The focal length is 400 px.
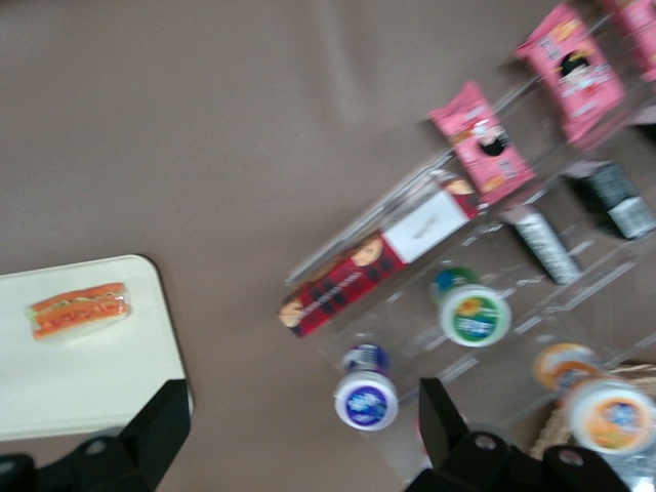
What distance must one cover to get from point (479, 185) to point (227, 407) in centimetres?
47.0

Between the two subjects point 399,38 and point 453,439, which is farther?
point 399,38

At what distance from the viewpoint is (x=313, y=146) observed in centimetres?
50.0

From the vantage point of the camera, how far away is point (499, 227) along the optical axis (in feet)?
1.52

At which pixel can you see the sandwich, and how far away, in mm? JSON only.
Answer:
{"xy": [78, 311], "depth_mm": 550}

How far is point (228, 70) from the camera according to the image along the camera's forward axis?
0.49 meters

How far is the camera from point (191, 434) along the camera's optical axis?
1.983ft

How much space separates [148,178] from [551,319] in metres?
0.56

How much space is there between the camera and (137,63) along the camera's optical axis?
501mm

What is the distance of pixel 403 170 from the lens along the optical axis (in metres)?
0.49

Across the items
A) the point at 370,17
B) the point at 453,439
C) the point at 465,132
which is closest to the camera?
the point at 453,439

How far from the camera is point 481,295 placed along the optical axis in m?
0.34

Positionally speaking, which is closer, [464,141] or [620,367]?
[464,141]

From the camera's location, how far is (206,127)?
509 millimetres

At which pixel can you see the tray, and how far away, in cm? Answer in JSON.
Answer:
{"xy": [93, 390], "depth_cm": 60.2}

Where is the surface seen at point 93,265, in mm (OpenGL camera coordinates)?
(-341, -28, -560)

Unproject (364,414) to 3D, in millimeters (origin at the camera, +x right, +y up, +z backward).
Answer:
(31, -161, -377)

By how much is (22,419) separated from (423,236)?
2.279ft

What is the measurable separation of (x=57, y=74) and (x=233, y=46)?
9.50 inches
